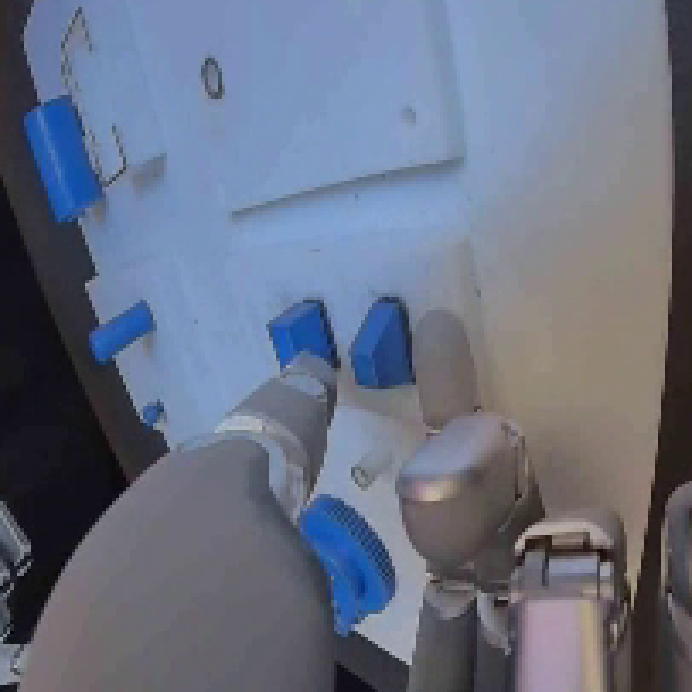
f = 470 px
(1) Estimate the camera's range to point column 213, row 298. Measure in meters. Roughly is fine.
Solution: 0.24 meters
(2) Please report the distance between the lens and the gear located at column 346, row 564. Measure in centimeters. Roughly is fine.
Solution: 22 centimeters
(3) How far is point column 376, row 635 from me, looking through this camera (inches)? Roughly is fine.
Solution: 10 inches
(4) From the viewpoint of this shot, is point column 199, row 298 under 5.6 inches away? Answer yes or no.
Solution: no
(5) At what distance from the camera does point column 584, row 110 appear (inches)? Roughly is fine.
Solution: 4 inches
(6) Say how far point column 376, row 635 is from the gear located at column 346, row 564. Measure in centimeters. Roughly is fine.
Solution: 8 centimeters
